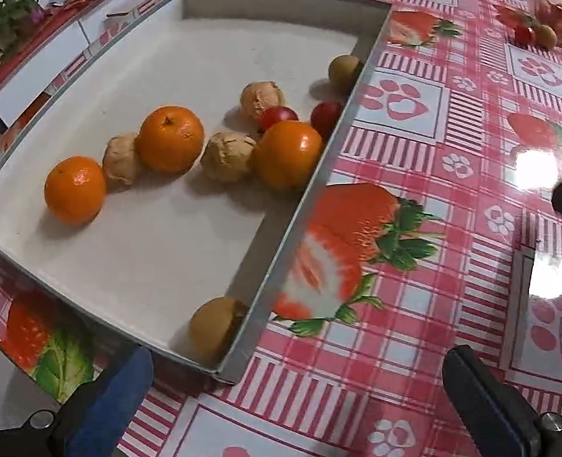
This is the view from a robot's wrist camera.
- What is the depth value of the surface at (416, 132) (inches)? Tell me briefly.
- The surface at (416, 132) appears at a camera distance of 7.9 in.
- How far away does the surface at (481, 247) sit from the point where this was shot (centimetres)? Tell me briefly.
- Looking through the camera, the surface at (481, 247) is about 15.9 cm away.
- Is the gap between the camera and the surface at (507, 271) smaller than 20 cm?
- Yes.
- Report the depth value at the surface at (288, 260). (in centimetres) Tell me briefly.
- The camera is separated from the surface at (288, 260) by 15.3 cm.
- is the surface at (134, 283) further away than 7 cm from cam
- Yes.
